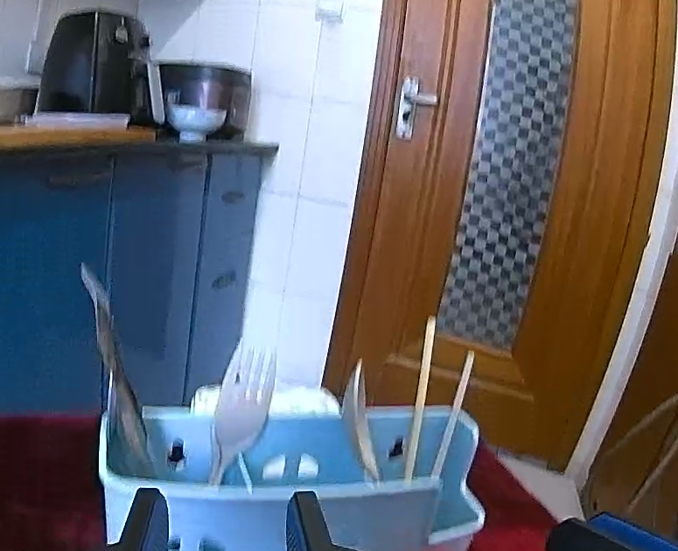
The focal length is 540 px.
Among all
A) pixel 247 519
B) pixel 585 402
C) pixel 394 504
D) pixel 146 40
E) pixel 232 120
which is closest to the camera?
pixel 247 519

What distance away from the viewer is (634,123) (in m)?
1.370

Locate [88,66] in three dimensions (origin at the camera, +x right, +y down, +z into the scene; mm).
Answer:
(-518, -484, 1030)

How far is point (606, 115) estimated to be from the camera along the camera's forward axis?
1388 mm

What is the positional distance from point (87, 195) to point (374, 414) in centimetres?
69.7

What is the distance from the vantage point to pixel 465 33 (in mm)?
1430

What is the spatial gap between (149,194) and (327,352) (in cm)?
88.8

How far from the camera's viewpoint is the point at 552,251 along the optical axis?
4.936 feet

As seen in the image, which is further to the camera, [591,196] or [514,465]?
[514,465]

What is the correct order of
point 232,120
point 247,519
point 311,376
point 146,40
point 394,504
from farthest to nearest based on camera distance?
point 311,376, point 232,120, point 146,40, point 394,504, point 247,519

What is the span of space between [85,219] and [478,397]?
1.276 m

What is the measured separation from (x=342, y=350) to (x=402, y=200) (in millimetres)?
507

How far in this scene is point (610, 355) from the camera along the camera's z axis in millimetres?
1508

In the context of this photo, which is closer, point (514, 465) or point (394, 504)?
point (394, 504)

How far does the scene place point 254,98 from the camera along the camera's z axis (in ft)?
5.219

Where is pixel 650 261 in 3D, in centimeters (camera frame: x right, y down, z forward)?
(93.8, -8.3, 142.0)

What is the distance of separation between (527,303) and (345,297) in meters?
0.560

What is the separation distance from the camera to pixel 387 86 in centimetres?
150.3

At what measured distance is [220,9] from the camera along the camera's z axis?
5.061 feet

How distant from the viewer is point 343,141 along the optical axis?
1573mm

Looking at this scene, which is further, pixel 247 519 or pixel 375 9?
pixel 375 9

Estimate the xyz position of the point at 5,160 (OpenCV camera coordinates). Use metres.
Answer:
(-0.421, -0.169, 0.595)

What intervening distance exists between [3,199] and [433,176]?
46.54 inches
